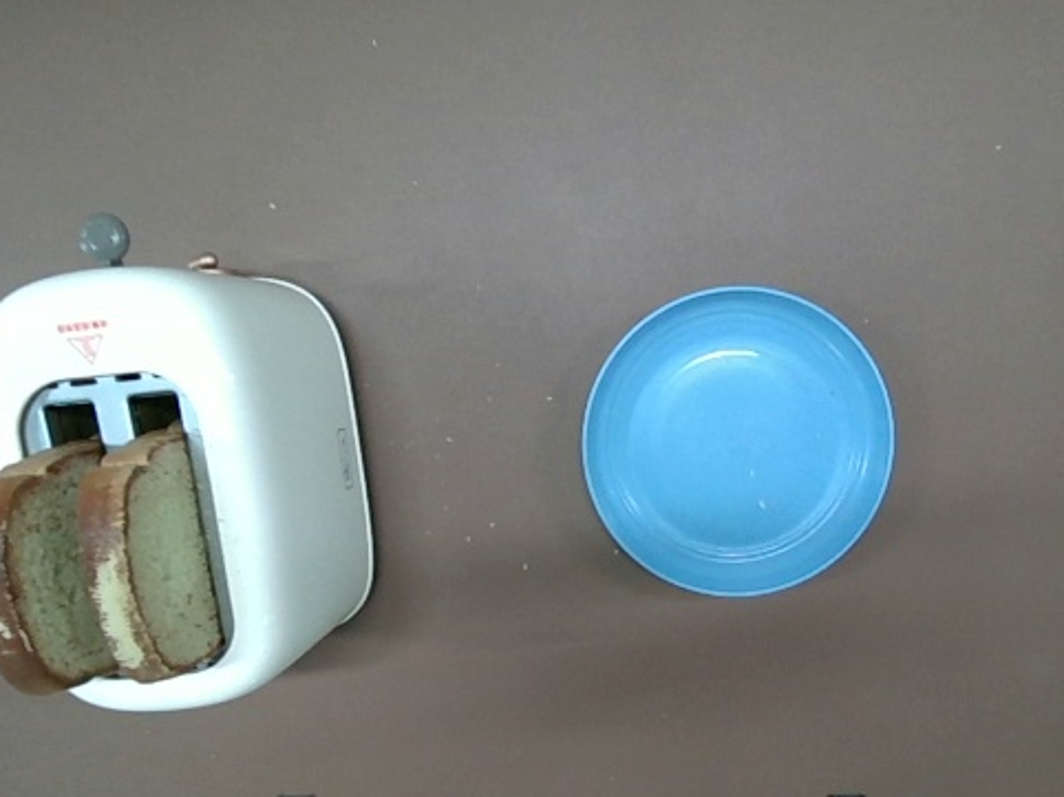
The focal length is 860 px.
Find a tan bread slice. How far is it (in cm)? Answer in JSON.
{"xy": [20, 564], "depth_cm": 35.5}
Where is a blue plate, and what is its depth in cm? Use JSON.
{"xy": [738, 420], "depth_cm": 56.0}
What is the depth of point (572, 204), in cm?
54.6
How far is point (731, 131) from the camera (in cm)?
53.8
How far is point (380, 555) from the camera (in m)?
0.583
